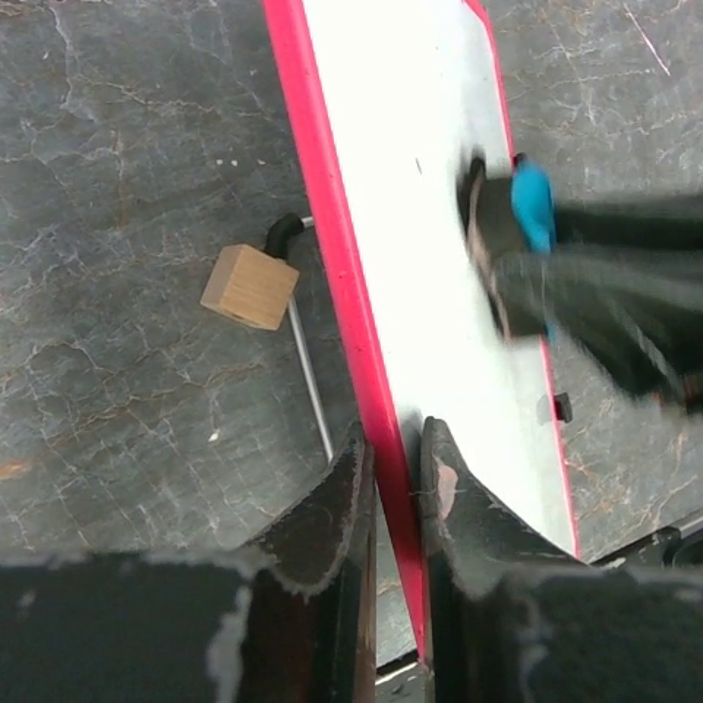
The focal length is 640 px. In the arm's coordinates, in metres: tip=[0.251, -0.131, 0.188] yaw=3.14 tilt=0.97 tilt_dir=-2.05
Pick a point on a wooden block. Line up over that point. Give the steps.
Wooden block: pixel (249, 289)
Where the gripper would land: (191, 377)
Offset right in the image: about 0.019 m
Offset up in the image: about 0.040 m
Image right, in the arm's axes = (cos(yaw), sin(yaw)) = (cos(3.14), sin(3.14)) = (-1.000, 0.002)
Image up, in the arm's axes = (-sin(yaw), cos(yaw)) = (-0.002, -1.000)
Move = offset right * image right + offset up * image up = 0.019 * (-1.000, 0.002) + 0.040 * (-0.002, -1.000) = (-0.019, -0.040) m
New position = tip + move = (0.251, -0.131) + (-0.019, -0.040) = (0.232, -0.171) m
Distance to move = sqrt((-0.019)^2 + (-0.040)^2) = 0.044 m
Lined up before moving (within 0.02 m)? 0.044 >= 0.02, so no
